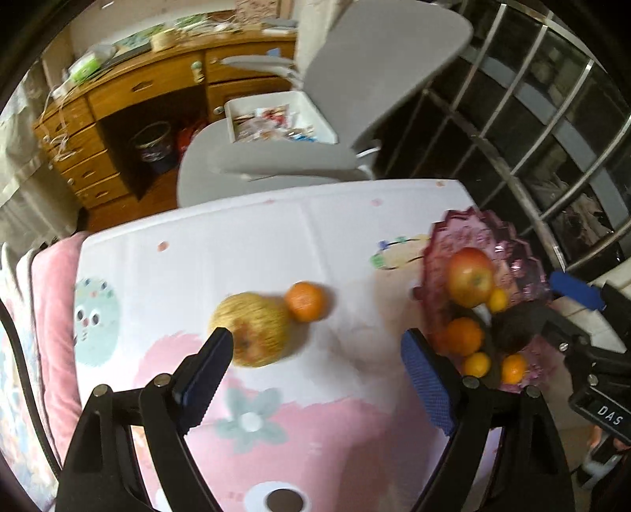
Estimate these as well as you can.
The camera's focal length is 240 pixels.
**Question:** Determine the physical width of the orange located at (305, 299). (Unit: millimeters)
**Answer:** About 39 mm.

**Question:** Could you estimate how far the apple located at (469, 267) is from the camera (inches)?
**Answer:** I'd estimate 8.6 in.

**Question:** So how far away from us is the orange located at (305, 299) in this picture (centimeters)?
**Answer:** Maybe 22.2 cm.

